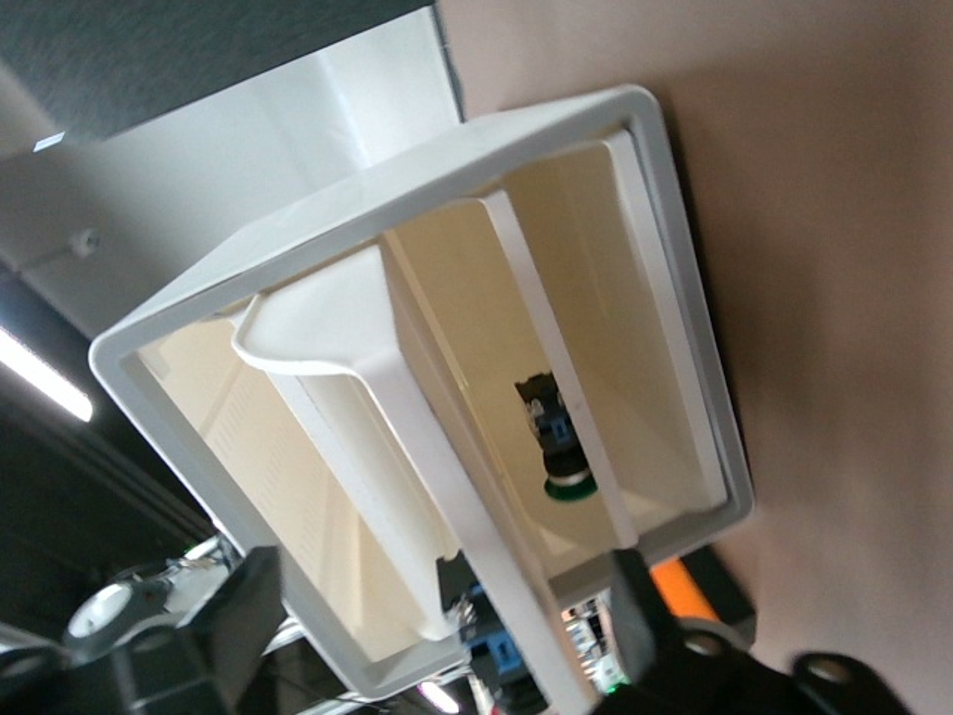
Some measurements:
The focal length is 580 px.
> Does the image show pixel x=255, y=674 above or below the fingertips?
below
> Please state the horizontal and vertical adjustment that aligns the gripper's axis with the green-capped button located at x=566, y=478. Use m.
0.063 m to the right and 0.026 m down
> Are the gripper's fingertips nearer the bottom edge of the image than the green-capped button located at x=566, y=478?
yes
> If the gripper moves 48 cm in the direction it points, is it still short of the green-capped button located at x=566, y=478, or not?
no
